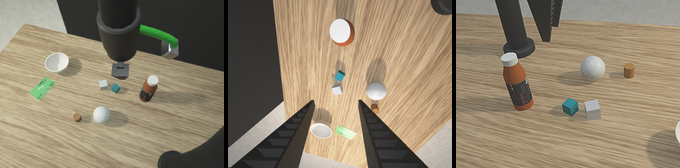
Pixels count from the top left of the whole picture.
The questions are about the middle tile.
estimated depth of the card at (345,132) (millimetres) = 402
depth difference (the bowl at (321,129) farther than the surface at (323,45)) (millimetres) = 145
the bottle at (342,32) depth from viewpoint (millimetres) = 130
camera-to-cube at (337,89) distance (millimetres) = 283
farther of the cylinder at (375,108) and the surface at (266,62) = surface at (266,62)
